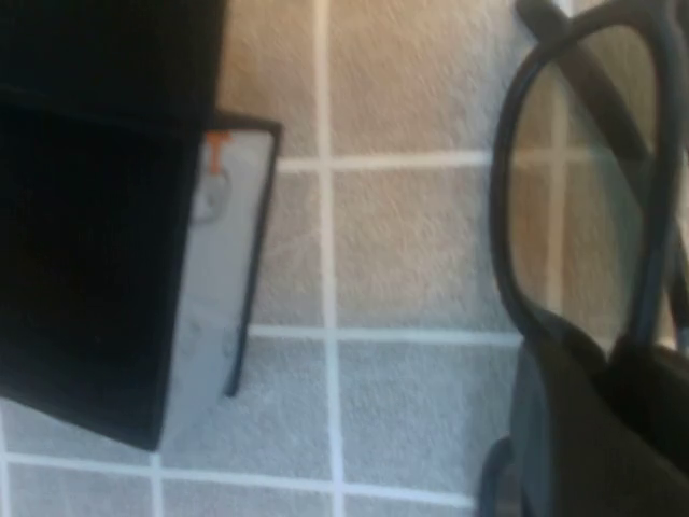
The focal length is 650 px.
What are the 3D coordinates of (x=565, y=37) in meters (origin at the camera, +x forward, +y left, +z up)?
(0.123, -0.042, 0.044)

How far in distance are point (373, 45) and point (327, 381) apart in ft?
0.244

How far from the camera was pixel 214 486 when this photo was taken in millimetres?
165

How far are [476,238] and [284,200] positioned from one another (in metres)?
0.043

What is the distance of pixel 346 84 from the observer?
0.138m

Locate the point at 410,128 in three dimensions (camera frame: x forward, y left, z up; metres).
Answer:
(0.136, -0.014, 0.030)

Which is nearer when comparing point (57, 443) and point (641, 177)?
point (641, 177)

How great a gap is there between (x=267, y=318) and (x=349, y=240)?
0.028 metres

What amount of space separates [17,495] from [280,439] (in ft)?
0.266

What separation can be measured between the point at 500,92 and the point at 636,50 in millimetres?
25

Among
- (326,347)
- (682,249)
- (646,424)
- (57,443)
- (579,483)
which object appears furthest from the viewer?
(57,443)

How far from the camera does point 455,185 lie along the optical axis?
0.136m

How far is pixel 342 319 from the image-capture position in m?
0.147

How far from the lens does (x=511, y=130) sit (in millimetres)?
129

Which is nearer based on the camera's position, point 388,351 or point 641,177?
point 641,177

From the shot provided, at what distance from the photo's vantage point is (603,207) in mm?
128

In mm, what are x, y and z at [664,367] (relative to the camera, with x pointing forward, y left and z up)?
(103, -50, -15)

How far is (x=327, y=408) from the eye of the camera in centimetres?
15.2

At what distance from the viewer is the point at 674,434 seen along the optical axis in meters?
0.099

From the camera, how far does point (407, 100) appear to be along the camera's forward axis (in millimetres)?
135

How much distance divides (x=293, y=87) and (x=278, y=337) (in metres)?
0.057

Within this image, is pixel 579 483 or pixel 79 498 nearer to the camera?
pixel 579 483

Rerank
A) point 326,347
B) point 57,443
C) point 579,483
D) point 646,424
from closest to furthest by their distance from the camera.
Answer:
point 579,483
point 646,424
point 326,347
point 57,443
